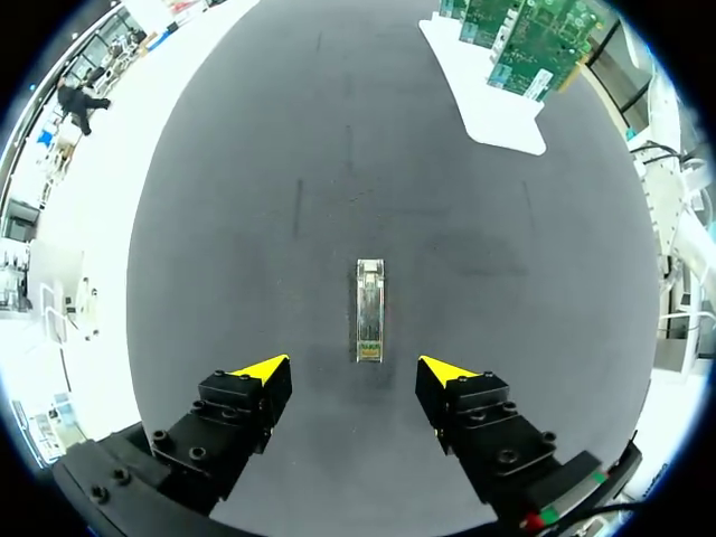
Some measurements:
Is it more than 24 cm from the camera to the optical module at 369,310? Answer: No.
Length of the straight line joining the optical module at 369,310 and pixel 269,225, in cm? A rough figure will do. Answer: 8 cm
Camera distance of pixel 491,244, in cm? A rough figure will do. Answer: It's roughly 13 cm from the lens.
